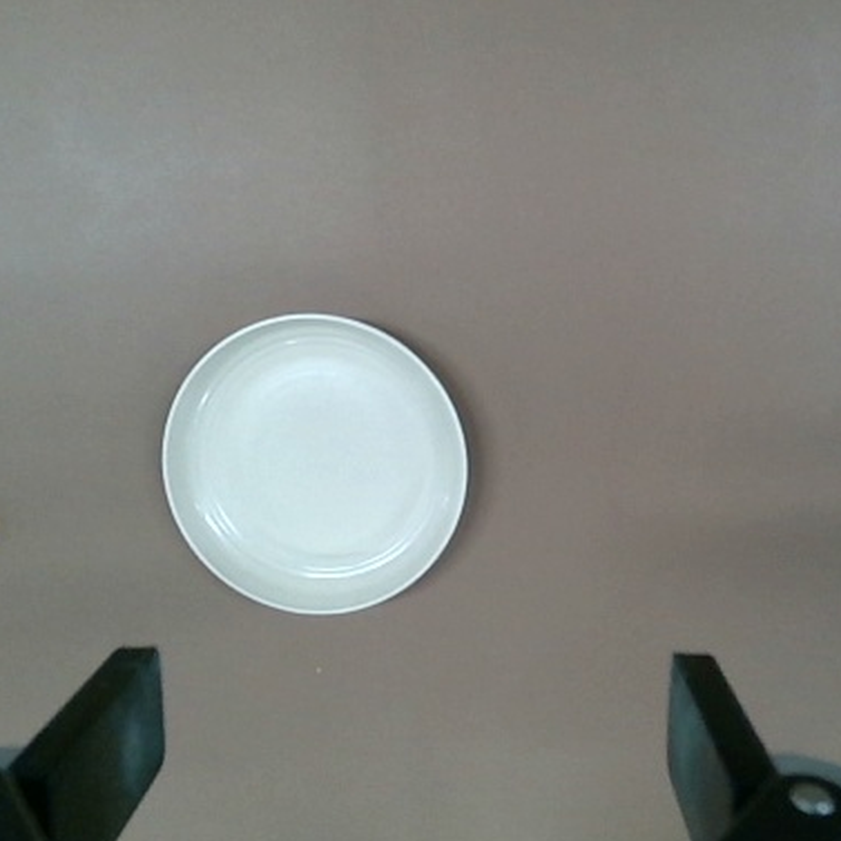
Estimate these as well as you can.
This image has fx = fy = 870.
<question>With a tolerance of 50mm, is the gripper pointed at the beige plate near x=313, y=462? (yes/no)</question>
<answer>no</answer>
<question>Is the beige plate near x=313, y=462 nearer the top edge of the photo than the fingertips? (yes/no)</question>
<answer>yes</answer>
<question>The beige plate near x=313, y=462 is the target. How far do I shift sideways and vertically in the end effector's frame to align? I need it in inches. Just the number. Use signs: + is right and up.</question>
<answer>[-3.8, -2.3]</answer>
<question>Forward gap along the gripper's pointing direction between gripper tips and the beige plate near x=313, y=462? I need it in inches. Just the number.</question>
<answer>16.1</answer>
